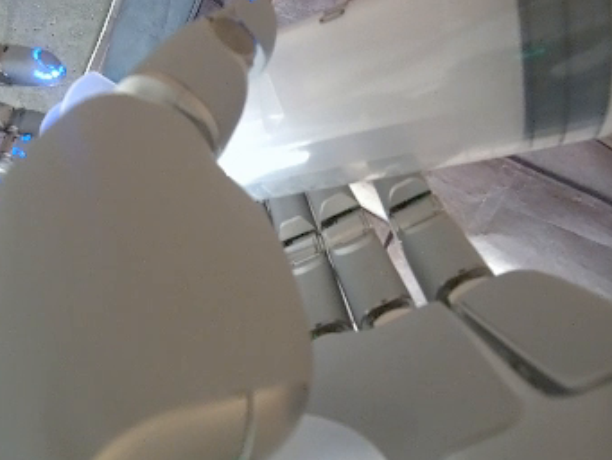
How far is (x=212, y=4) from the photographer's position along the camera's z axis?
0.743 metres

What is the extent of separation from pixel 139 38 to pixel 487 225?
2.308ft

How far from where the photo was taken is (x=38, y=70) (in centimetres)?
18.6

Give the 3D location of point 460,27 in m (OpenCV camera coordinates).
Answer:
(0.036, -0.043, 0.096)

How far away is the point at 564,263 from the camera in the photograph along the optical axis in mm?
423

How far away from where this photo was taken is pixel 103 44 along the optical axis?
805mm

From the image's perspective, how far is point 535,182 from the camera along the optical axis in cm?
44.1

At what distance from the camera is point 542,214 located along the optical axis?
17.14 inches

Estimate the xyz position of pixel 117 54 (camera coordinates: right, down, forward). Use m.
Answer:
(-0.374, -0.317, 0.793)

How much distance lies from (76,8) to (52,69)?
0.755 meters

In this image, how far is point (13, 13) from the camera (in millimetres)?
720

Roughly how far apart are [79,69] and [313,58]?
90.9 cm

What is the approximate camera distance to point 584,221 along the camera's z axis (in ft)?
1.390

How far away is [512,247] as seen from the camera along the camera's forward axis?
44.2cm

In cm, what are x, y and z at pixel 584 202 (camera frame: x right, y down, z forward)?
(28.7, -2.6, 42.6)
